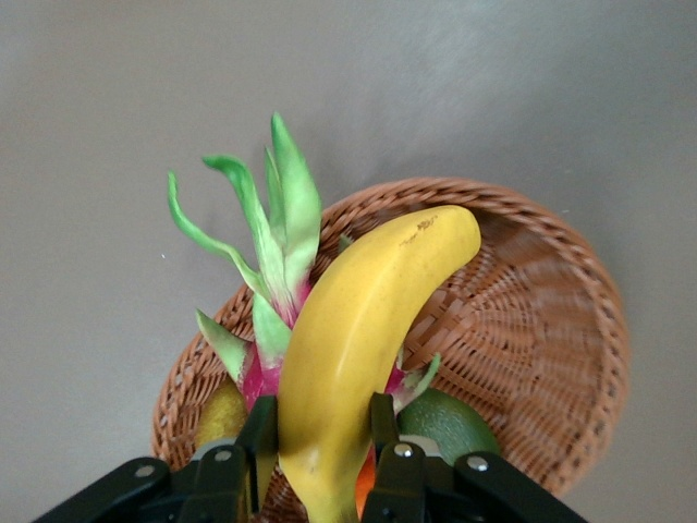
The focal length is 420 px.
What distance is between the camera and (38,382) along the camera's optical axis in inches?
13.87

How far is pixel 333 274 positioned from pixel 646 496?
0.348 metres

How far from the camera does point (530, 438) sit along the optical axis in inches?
11.67

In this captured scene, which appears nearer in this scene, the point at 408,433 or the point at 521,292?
the point at 408,433

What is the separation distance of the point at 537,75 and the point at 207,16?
0.242m

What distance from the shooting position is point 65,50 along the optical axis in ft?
1.034

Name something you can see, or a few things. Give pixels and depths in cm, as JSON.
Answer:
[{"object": "curved banana", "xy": [359, 350], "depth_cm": 14.5}]

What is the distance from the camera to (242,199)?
0.240 metres

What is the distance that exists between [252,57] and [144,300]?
8.10 inches

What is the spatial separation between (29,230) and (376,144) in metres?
0.284

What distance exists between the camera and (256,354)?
0.221 m

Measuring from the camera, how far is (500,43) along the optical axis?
0.295 meters

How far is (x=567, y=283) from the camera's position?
0.847ft

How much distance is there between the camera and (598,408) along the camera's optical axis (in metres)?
0.261

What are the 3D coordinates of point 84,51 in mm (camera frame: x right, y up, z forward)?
(-201, 159, 314)

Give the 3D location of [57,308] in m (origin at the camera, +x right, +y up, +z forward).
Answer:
(-0.241, -0.037, 0.342)

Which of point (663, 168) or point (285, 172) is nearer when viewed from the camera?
point (285, 172)
